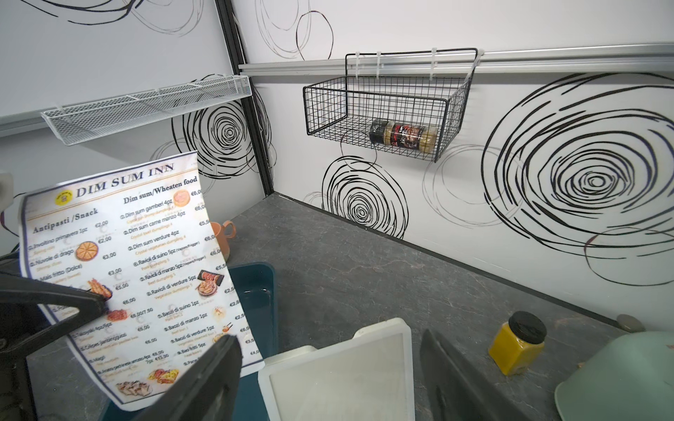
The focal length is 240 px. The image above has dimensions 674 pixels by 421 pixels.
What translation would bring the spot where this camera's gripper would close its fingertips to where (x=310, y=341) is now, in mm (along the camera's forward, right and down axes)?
(371, -39, 193)

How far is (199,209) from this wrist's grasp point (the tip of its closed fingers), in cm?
15.5

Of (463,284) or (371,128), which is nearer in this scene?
(371,128)

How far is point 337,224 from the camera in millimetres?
758

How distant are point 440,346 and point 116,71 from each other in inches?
31.26

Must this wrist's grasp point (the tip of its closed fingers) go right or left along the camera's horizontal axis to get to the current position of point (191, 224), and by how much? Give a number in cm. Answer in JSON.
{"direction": "left", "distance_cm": 11.4}

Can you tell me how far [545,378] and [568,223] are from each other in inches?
10.41

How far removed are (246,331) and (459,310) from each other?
0.46 meters

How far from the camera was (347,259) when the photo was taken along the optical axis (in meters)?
0.63

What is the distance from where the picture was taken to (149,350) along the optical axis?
0.20m

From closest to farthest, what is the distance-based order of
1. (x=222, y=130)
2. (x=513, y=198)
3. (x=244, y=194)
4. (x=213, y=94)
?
(x=513, y=198), (x=213, y=94), (x=222, y=130), (x=244, y=194)

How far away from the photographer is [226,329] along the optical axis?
20.7 centimetres

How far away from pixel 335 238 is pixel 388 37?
0.48m

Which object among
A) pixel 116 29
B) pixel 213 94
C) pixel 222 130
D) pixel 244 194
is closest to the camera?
pixel 116 29

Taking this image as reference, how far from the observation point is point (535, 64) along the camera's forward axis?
362mm

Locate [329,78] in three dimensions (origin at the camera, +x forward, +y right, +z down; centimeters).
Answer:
(59.9, -0.1, -31.0)

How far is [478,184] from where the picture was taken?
0.52 meters

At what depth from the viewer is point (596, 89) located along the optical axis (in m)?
0.36

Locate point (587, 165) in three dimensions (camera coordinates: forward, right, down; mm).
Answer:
(403, 442, -70)

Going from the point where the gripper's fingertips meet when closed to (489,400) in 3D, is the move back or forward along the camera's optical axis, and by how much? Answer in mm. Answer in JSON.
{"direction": "back", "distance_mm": 35}

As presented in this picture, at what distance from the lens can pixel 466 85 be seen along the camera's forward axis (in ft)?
1.35

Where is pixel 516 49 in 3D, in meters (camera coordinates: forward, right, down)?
(0.384, 0.304, -0.244)

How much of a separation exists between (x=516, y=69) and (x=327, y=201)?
1.934ft

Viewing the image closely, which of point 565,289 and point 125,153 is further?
point 125,153

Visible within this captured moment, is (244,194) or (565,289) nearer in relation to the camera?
(565,289)

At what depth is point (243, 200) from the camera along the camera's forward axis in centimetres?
92.3

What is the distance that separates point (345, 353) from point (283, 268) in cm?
39.9
